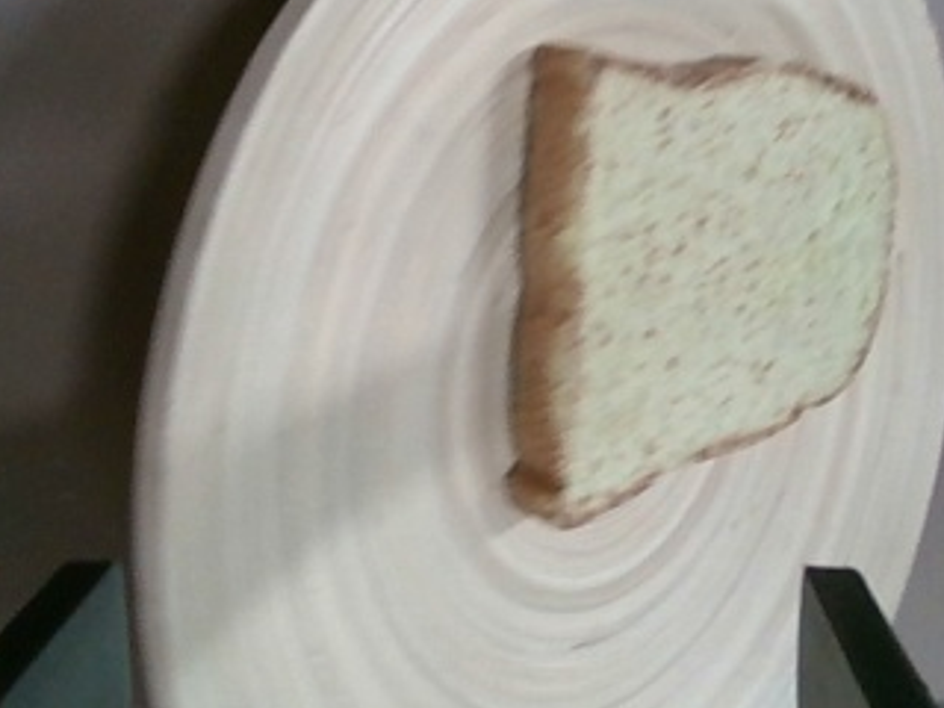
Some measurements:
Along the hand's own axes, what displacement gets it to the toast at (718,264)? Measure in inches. 2 to the right / 1 up / 6 forward
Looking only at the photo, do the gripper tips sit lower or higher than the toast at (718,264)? lower
